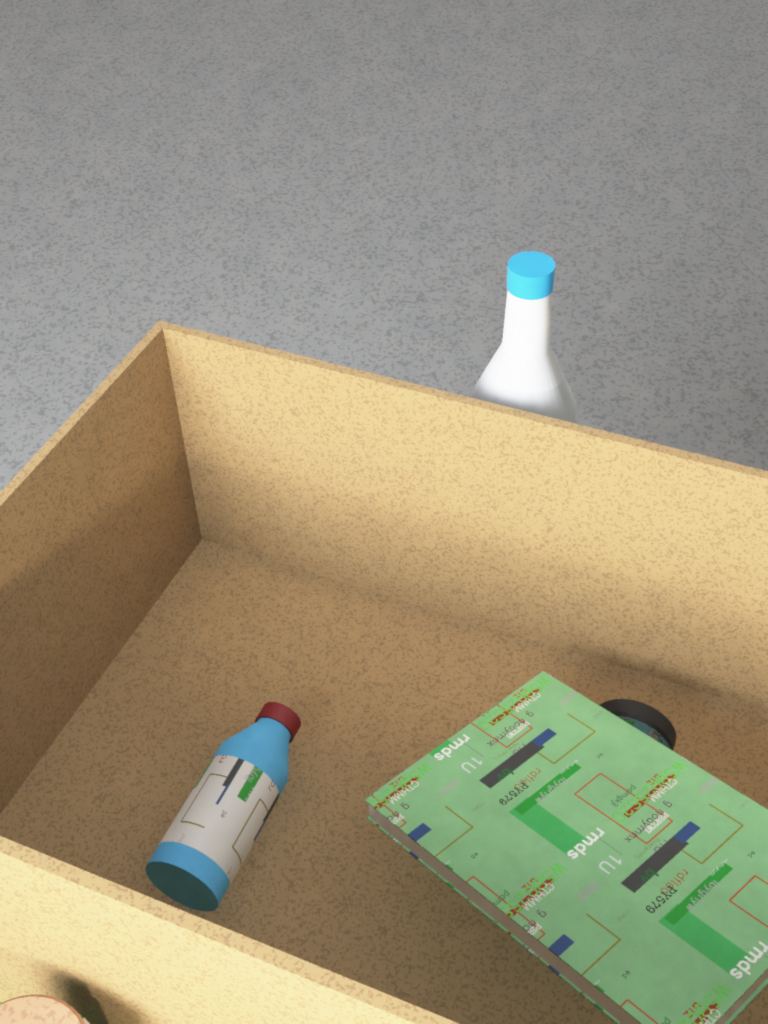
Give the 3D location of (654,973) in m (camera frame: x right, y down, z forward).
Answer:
(0.143, 0.244, 0.656)

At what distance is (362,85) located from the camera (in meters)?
3.197

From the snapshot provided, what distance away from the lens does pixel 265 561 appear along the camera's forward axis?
1018 millimetres

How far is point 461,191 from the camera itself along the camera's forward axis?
2.810m

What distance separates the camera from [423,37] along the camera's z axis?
11.127ft

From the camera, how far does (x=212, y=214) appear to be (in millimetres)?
2768

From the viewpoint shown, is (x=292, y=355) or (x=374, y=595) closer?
(x=292, y=355)

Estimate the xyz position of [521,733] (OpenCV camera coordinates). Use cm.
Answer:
(9.0, 14.5, 80.9)

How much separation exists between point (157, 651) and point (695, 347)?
1675mm

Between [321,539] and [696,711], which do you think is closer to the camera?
[696,711]

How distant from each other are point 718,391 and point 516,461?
155.4 cm

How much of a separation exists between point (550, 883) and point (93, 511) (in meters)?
0.398

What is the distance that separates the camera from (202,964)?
0.581 meters

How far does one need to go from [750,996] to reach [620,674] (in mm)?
301

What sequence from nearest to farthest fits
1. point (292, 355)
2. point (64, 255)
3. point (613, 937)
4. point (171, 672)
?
point (613, 937) < point (292, 355) < point (171, 672) < point (64, 255)

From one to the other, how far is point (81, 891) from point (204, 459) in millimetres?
443

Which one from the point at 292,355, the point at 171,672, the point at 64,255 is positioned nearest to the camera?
the point at 292,355

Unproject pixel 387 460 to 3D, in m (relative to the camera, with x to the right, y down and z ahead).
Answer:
(0.002, -0.037, 0.884)

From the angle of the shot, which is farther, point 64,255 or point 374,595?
point 64,255

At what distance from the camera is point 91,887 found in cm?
57.6

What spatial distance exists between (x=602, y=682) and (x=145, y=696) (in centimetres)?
34.1

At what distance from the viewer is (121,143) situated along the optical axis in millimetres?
3011

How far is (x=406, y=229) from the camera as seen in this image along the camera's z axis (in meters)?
2.703
